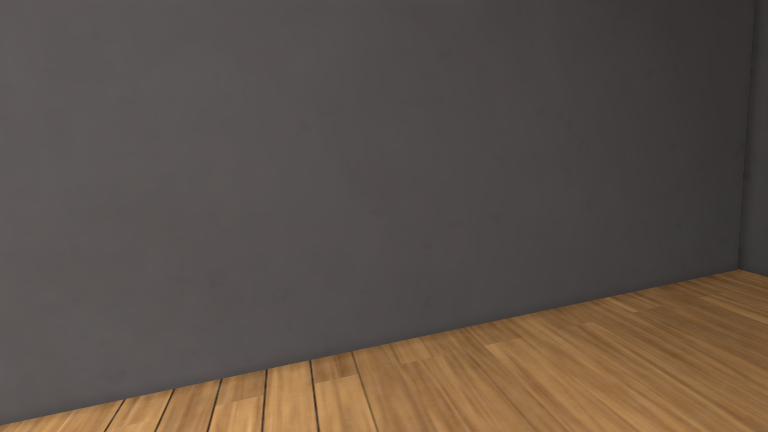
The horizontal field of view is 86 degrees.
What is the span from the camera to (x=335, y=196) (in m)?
1.310

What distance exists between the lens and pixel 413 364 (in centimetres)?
129.3

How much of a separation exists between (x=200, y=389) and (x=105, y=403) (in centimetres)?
27.9

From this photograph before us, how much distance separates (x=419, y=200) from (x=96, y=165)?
94.4 centimetres

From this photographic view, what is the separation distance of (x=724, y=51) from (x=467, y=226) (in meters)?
1.195

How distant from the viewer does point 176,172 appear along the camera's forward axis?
1.192m

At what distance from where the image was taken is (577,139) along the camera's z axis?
1.477 metres

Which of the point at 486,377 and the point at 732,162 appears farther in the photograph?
the point at 732,162

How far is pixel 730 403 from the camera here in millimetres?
990

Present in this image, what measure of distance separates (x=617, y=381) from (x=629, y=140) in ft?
2.881

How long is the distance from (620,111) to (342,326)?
1248 millimetres

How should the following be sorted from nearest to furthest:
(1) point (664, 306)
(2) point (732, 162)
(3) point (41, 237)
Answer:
(3) point (41, 237), (1) point (664, 306), (2) point (732, 162)

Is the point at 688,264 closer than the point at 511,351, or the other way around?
the point at 511,351

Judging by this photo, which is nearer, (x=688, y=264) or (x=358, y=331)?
(x=358, y=331)

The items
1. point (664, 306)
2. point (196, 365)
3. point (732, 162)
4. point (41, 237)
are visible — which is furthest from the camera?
point (732, 162)

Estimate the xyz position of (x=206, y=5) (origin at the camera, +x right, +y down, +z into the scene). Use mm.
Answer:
(-488, -579, 1140)

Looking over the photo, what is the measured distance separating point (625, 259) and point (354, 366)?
1.118 meters

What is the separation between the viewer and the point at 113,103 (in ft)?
3.700

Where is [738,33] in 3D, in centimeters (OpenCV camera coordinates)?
(133.4, -68.7, 156.1)

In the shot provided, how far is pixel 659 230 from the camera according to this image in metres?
1.628

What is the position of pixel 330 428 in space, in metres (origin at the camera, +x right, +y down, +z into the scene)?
(-0.135, 0.535, 1.044)

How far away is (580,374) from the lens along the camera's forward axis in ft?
3.801

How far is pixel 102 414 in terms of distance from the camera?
3.931 feet
